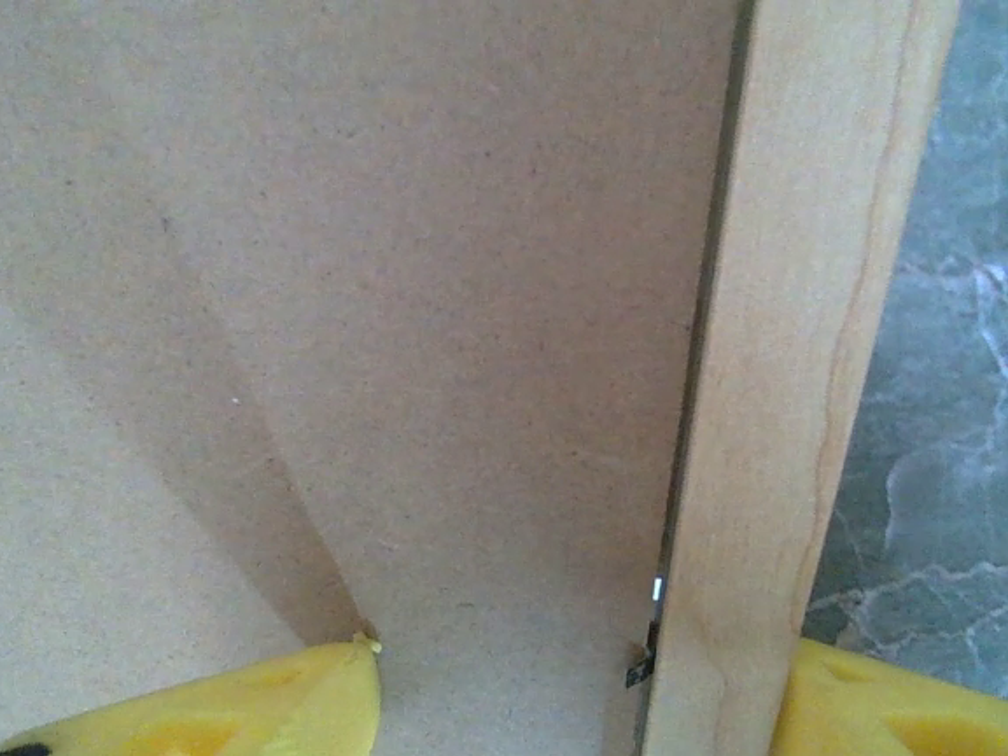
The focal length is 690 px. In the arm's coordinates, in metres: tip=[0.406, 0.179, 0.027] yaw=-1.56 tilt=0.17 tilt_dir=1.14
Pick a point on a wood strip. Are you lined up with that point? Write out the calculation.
Wood strip: at (839, 91)
Going straight down, the gripper lands at: (569, 622)
Offset right in the picture ≈ 0.026 m
Offset up in the picture ≈ 0.072 m
Picture right, in the arm's axes = (cos(yaw), sin(yaw)) = (cos(-1.56), sin(-1.56)) = (0.011, -1.000)
Picture up, in the arm's axes = (-sin(yaw), cos(yaw)) = (1.000, 0.011)
Move = offset right × picture right + offset up × picture up = 0.026 × (0.011, -1.000) + 0.072 × (1.000, 0.011) = (0.072, -0.025) m
New position = tip + move = (0.406, 0.179) + (0.072, -0.025) = (0.478, 0.154) m
Distance to move = √(0.072² + (-0.025)²) = 0.076 m
Lined up (within 0.02 m)? 0.076 ≥ 0.02, so no
